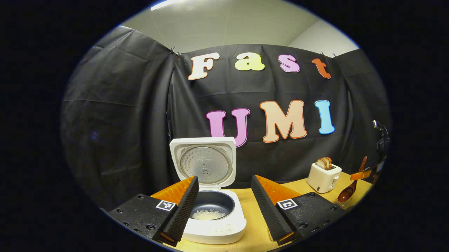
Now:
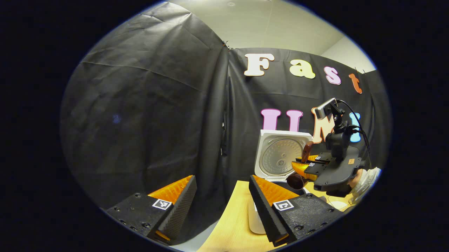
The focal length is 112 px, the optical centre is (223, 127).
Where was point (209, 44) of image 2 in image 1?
[147, 57]
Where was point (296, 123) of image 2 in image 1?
[243, 122]
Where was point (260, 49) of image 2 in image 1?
[207, 49]
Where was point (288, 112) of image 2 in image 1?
[233, 112]
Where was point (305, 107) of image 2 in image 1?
[252, 104]
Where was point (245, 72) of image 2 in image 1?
[189, 77]
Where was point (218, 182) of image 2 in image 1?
hidden
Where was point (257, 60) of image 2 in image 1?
[202, 62]
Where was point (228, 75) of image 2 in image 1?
[171, 83]
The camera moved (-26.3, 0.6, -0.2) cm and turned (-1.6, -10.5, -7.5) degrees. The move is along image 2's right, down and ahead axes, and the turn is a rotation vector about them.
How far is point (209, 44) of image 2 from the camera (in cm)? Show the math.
Same point in image 1: (147, 57)
Lens distortion: too large to triangulate
Depth by eye ≈ 56.3 cm
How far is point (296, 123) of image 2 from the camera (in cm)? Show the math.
Same point in image 1: (243, 122)
Lens distortion: too large to triangulate
Depth by eye ≈ 69.2 cm
